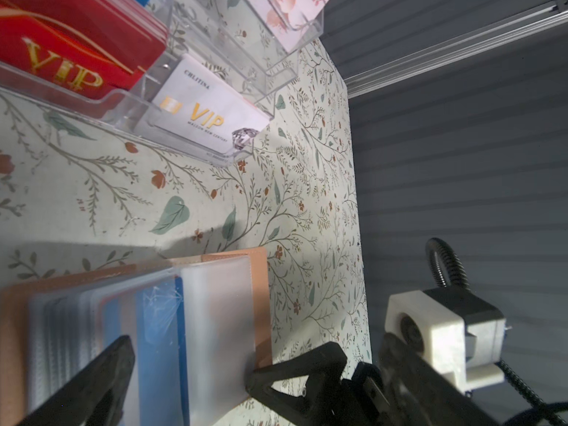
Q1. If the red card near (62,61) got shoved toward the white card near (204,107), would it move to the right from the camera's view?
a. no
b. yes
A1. b

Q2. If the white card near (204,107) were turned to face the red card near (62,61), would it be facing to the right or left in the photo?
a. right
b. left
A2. b

